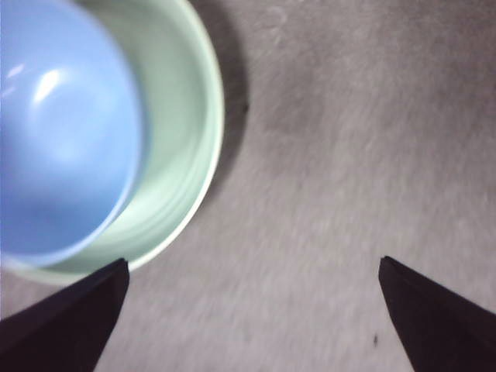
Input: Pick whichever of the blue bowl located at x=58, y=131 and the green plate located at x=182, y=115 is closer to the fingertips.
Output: The green plate
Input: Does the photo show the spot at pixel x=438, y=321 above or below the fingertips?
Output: Below
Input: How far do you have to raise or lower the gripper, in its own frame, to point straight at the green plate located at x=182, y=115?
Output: Up: 32 mm
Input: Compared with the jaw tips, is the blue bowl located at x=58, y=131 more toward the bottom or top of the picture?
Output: Top
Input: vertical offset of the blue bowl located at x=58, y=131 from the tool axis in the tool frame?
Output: Up: 20 mm
